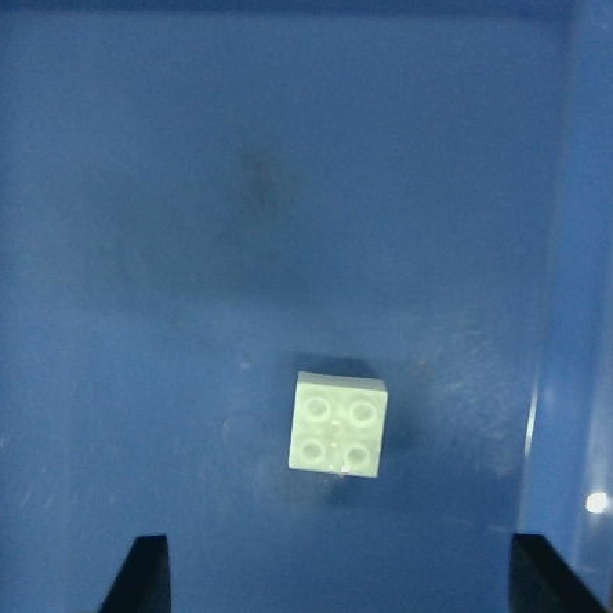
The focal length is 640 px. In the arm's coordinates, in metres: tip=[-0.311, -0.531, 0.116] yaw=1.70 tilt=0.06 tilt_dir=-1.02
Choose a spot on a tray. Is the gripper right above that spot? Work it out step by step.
Tray: at (95, 261)
Going straight down, the gripper lands at: (338, 435)
Gap right in the image ~ -0.102 m
Gap up in the image ~ 0.069 m
Image right, in the arm's axes = (cos(yaw), sin(yaw)) = (cos(1.70), sin(1.70)) = (-0.129, 0.992)
Image up, in the arm's axes = (-sin(yaw), cos(yaw)) = (-0.992, -0.129)
Move = gap right * image right + gap up * image up = -0.102 * (-0.129, 0.992) + 0.069 * (-0.992, -0.129) = (-0.055, -0.110) m
New position = tip + move = (-0.311, -0.531) + (-0.055, -0.110) = (-0.366, -0.641) m
Length of the move = sqrt((-0.055)**2 + (-0.110)**2) = 0.123 m
Lined up (within 0.02 m)? 0.123 >= 0.02, so no
